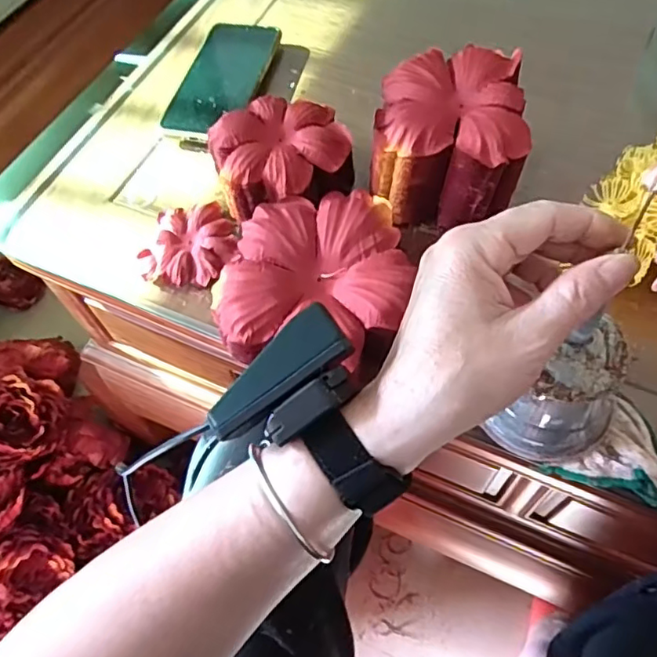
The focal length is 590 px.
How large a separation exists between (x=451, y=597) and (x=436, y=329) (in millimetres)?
669

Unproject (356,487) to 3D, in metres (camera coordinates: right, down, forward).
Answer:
(0.012, 0.068, 0.250)

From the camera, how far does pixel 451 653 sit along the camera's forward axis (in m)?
0.76

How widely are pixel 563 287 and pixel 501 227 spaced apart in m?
0.04

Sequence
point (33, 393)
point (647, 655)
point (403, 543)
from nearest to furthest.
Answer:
point (647, 655) → point (33, 393) → point (403, 543)

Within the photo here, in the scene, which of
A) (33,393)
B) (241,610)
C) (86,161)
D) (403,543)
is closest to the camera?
(241,610)

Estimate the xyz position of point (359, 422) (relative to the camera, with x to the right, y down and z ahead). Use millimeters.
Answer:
(13, 40, 251)

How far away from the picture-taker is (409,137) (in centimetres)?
39.8

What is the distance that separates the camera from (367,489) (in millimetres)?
252

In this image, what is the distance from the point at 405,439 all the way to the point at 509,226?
0.10 meters

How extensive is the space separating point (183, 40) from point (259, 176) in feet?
0.87

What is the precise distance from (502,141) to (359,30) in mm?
266

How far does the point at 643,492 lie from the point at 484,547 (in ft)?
1.47

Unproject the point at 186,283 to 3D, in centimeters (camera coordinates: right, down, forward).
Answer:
(-10.8, -3.4, 44.6)

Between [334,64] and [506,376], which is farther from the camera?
[334,64]

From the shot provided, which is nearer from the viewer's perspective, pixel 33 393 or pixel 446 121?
pixel 446 121

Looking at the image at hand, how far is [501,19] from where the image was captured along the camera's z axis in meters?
0.74

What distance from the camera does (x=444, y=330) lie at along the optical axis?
242mm

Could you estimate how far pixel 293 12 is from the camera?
61.9 cm

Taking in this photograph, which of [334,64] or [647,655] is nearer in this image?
[647,655]

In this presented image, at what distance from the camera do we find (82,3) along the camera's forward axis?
36.99 inches

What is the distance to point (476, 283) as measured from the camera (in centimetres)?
24.4

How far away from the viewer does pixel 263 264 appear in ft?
1.24
